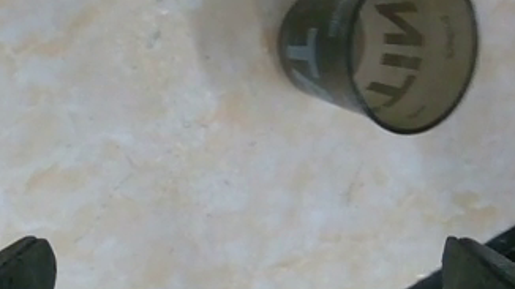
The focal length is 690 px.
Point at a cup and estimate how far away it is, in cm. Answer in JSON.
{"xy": [379, 33], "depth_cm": 42.1}
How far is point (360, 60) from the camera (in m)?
0.433
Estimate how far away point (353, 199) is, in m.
0.467
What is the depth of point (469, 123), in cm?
50.8
